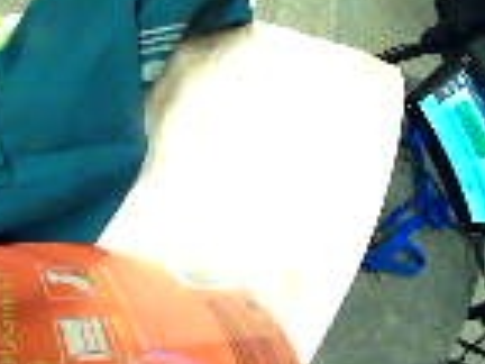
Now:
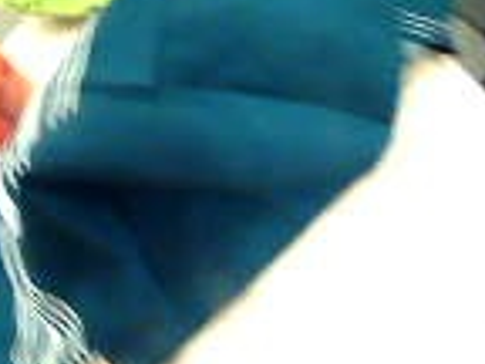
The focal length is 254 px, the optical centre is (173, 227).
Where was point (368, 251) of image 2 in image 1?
[166, 252]
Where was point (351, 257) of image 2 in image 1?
[154, 258]
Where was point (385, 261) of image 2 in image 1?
[183, 258]
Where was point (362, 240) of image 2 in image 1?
[161, 246]
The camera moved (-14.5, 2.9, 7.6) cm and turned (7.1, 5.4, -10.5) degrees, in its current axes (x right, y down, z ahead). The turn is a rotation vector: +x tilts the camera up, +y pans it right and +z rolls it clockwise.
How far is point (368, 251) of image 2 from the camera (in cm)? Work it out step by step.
In image 1: (166, 252)
Lens distortion: too large to triangulate
Depth ≈ 12.5 cm
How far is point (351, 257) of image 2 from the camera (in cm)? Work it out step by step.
In image 1: (154, 258)
Lens distortion: too large to triangulate
Depth ≈ 12.8 cm
